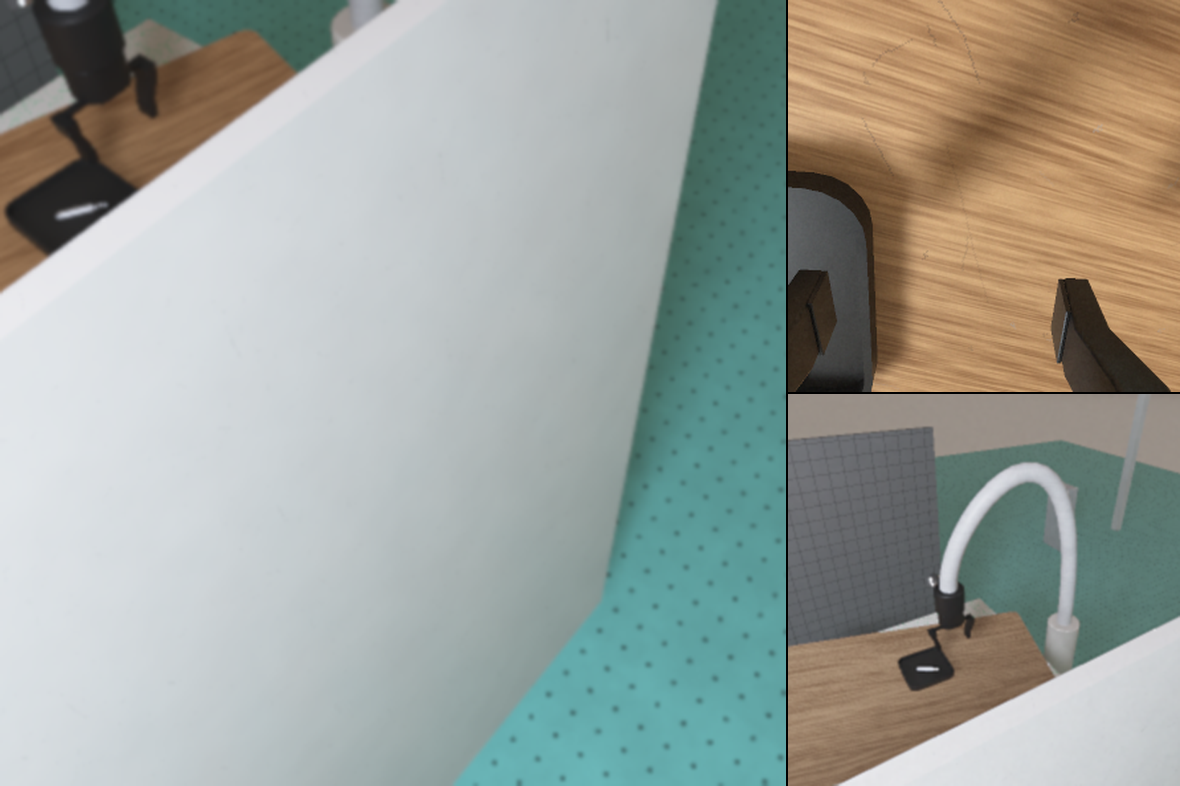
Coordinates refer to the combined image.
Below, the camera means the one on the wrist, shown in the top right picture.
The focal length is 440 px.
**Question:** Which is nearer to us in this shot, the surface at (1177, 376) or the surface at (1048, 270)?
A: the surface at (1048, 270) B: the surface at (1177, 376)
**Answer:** A

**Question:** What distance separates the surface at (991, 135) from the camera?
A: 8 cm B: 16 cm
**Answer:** B

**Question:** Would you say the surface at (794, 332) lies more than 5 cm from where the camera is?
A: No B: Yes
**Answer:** B

